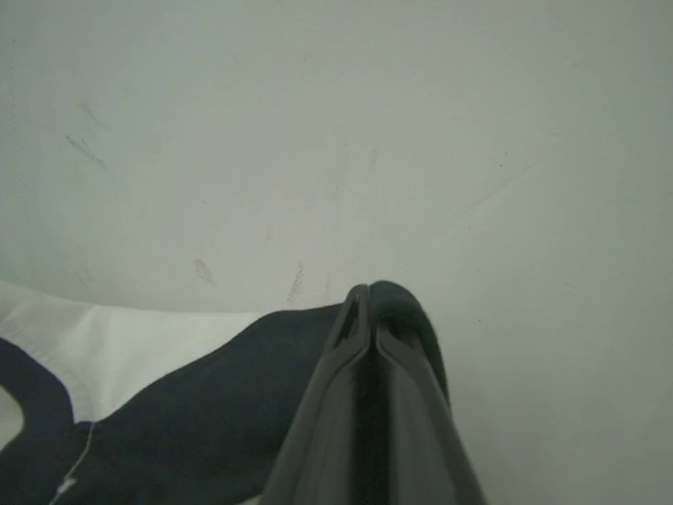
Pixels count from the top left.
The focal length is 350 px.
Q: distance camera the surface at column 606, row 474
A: 7.4 in
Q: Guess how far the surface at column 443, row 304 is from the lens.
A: 7.1 in
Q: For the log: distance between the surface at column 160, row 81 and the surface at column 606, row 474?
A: 13.1 in
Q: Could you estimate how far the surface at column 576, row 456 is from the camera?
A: 7.4 in
